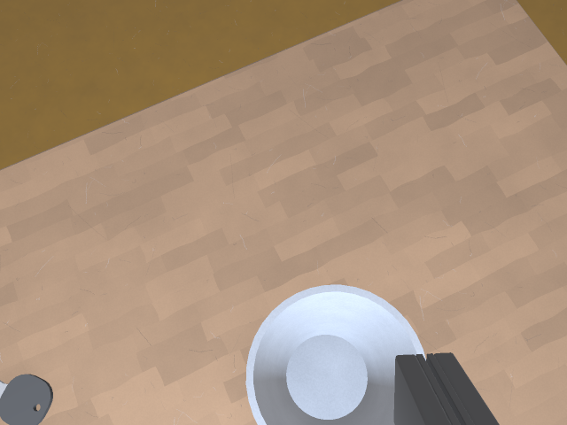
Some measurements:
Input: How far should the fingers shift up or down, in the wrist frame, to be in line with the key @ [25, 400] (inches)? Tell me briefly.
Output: About 4.8 inches down.
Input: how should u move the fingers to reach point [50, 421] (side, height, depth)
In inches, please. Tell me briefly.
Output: Approximately 5.9 inches left, 5.3 inches down and 6.5 inches forward.
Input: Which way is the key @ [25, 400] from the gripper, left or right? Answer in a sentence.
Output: I'd say left.
